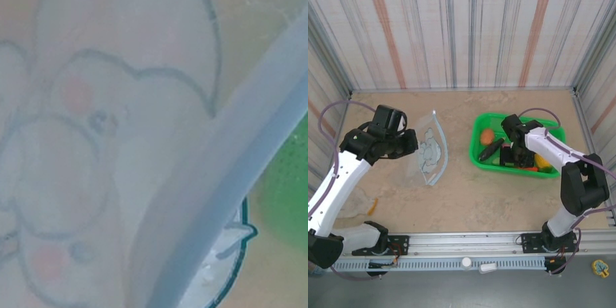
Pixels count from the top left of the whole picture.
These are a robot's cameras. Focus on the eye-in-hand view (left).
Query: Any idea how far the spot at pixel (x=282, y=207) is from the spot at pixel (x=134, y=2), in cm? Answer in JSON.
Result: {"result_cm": 18.4}
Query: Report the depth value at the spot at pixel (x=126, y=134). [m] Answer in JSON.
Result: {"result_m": 0.364}
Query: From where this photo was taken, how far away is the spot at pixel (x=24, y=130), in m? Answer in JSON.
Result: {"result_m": 0.334}
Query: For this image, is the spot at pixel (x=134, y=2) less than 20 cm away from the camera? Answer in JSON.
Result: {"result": false}
